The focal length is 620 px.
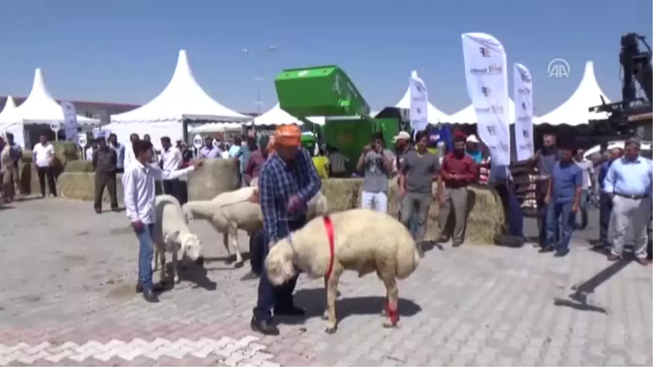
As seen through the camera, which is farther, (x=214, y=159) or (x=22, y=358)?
(x=214, y=159)

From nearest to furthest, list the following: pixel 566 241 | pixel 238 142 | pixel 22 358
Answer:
1. pixel 22 358
2. pixel 566 241
3. pixel 238 142

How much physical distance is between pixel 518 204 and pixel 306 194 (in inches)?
235

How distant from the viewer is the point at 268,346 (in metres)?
5.56

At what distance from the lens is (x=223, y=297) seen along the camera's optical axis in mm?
7320

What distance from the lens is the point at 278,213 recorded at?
5.99m

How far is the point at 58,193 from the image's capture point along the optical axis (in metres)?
18.9

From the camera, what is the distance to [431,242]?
10734 millimetres

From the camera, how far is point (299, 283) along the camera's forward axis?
7.88 metres

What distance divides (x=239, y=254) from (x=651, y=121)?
10901 mm

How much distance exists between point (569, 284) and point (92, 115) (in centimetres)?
5557

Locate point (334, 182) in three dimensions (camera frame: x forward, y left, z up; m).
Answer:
(12.40, -0.16, 0.02)

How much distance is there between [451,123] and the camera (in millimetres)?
28656

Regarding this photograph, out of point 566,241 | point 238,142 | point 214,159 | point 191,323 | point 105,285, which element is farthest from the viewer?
point 238,142

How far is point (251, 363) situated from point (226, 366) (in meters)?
0.21

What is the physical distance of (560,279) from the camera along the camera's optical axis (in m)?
8.23

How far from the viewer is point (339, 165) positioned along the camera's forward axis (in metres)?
14.3

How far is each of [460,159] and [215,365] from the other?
634cm

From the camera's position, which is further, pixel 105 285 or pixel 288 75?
pixel 288 75

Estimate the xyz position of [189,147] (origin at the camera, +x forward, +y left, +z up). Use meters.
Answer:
(25.16, 5.52, 1.47)

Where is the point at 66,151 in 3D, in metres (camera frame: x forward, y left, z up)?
(19.78, 8.24, 1.00)

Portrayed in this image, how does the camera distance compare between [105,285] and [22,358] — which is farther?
[105,285]

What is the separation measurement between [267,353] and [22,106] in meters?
31.3
